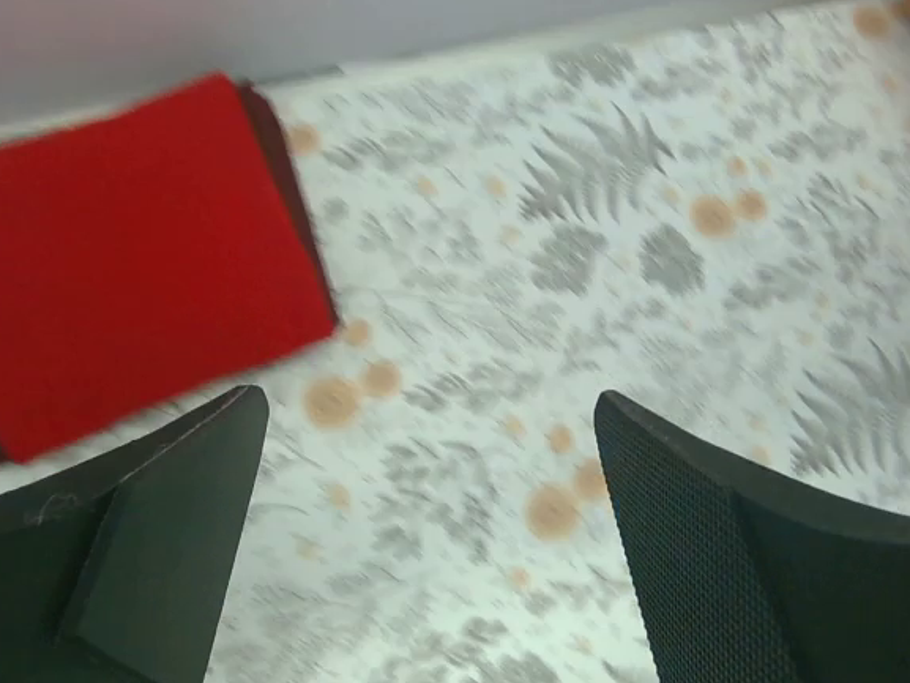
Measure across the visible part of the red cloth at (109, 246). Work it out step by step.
Real size ~ 20.4 cm
Edge pixels: (62, 131), (170, 397)
Apparent size = sqrt((170 - 62)**2 + (397 - 131)**2) = 287 px
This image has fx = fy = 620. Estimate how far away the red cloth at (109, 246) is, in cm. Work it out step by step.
Distance = focal length * real size / apparent size = 620 * 20.4 / 287 = 44.1 cm
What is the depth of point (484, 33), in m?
0.54
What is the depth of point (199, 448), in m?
0.11
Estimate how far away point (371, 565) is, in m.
0.43
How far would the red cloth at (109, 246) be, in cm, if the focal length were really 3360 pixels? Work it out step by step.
Distance = focal length * real size / apparent size = 3360 * 20.4 / 287 = 238.8 cm
